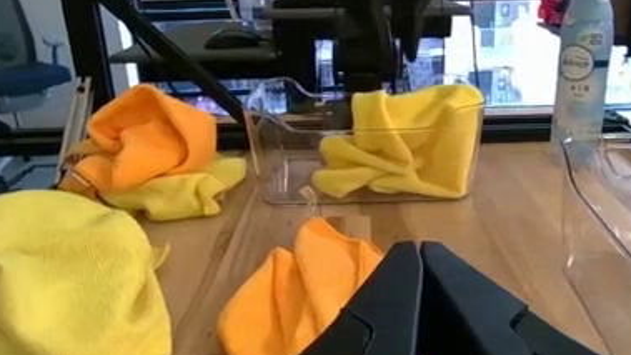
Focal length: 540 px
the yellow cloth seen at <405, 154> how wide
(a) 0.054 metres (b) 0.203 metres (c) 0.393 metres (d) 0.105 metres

d

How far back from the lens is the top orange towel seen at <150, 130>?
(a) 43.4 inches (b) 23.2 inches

b

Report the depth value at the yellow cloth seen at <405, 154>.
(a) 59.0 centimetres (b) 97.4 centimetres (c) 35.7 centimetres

a

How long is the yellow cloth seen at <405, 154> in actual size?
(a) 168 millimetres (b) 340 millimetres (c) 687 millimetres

a

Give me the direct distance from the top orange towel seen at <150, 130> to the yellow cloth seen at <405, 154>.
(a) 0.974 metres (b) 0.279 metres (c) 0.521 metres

b

